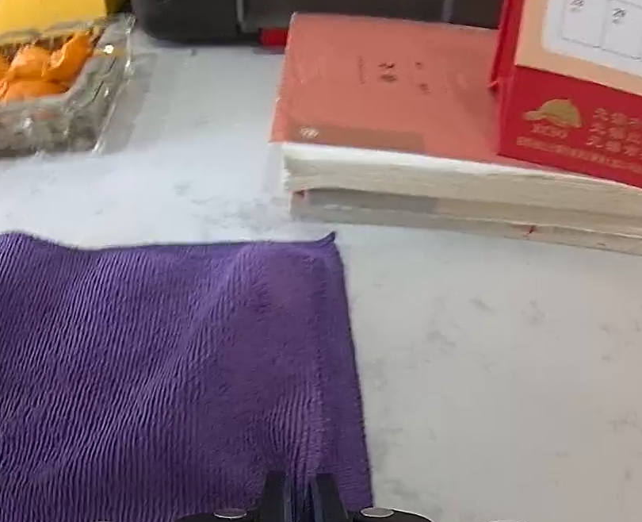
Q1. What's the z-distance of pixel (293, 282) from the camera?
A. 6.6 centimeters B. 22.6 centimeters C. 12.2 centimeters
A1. B

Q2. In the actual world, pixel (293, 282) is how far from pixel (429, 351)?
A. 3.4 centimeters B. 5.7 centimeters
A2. B

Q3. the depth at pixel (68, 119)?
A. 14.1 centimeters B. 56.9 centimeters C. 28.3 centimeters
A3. C

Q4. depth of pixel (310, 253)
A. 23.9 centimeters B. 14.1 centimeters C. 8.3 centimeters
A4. A

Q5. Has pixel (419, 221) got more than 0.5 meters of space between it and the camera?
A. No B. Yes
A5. A

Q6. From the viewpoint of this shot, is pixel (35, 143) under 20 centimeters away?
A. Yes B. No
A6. B

